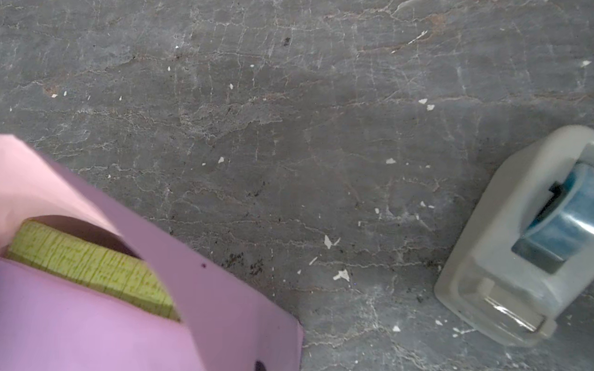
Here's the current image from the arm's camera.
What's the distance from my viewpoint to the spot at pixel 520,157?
That's 0.224 m.

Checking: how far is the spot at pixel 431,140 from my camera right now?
I'd estimate 0.259 m.

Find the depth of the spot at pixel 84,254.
Estimated at 0.117 m.

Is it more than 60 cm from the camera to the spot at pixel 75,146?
no

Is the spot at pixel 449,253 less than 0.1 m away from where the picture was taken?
no

